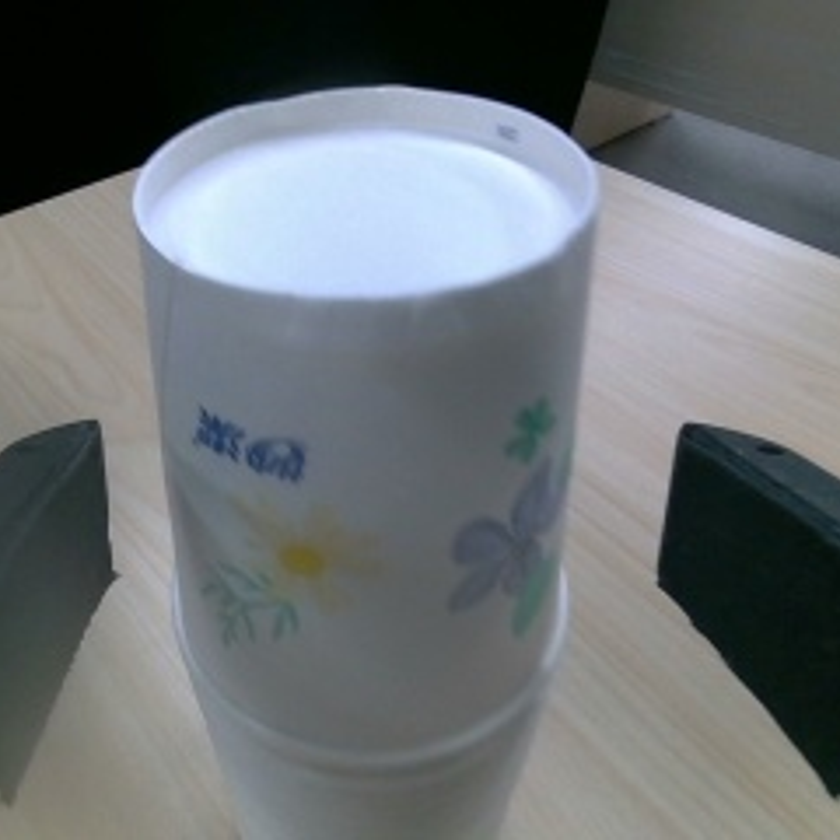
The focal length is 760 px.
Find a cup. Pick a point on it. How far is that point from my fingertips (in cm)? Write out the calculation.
Where the fingertips would meet: pixel (377, 463), depth: about 11.2 cm
Cup: pixel (365, 218), depth: about 9.5 cm
Forward = object depth - fingertip depth = 9.5 - 11.2 = -1.7 cm
Right of the fingertips: about -0.3 cm
Down from the fingertips: about -3.2 cm
Straight-line distance = sqrt(forward^2 + right^2 + down^2) = sqrt((-1.7)^2 + (-0.3)^2 + (-3.2)^2) = 3.6 cm
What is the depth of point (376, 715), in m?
0.11
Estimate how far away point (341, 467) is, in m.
0.09
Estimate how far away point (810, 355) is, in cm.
34.3
